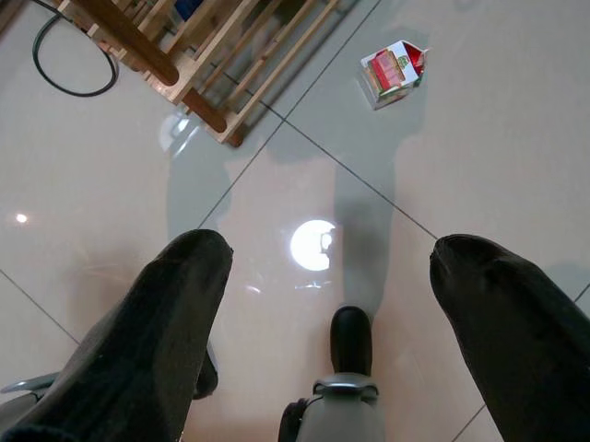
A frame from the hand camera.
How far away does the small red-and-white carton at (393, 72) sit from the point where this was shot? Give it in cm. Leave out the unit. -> 59.8
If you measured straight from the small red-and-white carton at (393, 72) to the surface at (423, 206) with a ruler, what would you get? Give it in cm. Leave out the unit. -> 23.4
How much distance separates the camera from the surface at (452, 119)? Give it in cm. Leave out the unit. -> 65.0
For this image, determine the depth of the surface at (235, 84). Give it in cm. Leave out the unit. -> 70.4
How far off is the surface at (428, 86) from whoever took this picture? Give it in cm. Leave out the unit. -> 65.6
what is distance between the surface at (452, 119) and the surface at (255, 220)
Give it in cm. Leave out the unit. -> 39.6
